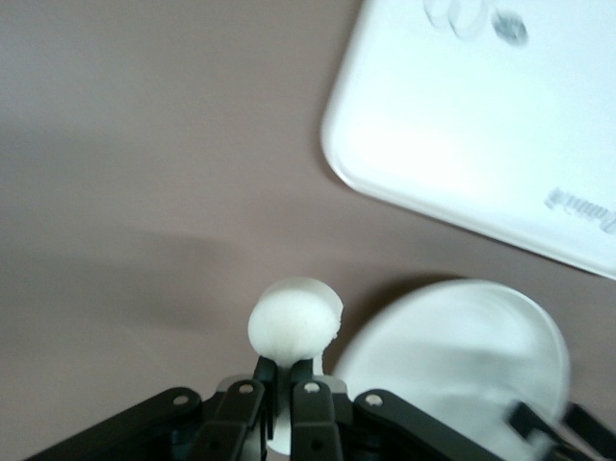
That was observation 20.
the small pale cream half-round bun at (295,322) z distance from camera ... 134 millimetres
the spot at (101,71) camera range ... 216 millimetres
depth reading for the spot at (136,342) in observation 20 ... 253 millimetres
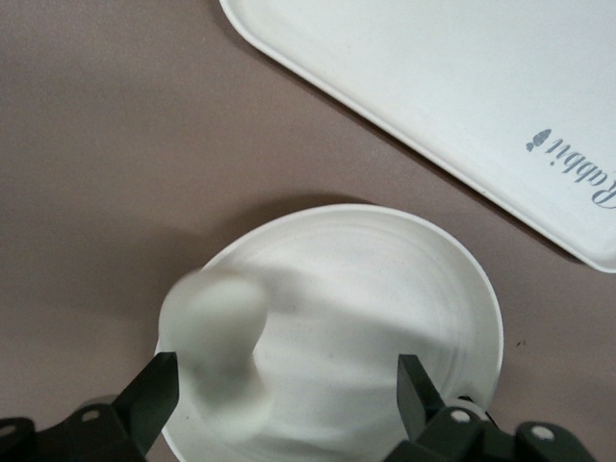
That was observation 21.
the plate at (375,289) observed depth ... 211 millimetres
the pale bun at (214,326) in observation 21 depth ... 177 millimetres
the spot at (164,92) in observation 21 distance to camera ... 174 millimetres
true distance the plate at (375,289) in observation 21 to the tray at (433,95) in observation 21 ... 108 millimetres
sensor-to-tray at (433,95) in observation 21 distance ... 193 millimetres
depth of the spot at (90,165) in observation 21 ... 177 millimetres
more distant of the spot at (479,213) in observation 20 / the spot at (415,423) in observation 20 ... the spot at (479,213) in observation 20
